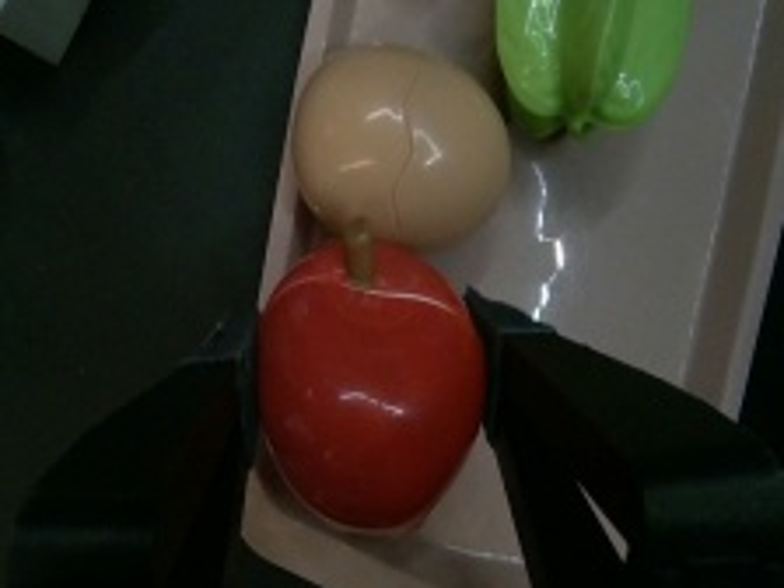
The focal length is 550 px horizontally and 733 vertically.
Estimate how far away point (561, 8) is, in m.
0.14
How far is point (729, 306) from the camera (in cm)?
17.5
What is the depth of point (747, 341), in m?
0.17
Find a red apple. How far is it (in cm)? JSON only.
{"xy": [372, 397], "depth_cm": 11.1}
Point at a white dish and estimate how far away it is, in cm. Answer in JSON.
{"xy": [652, 250], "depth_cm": 18.2}
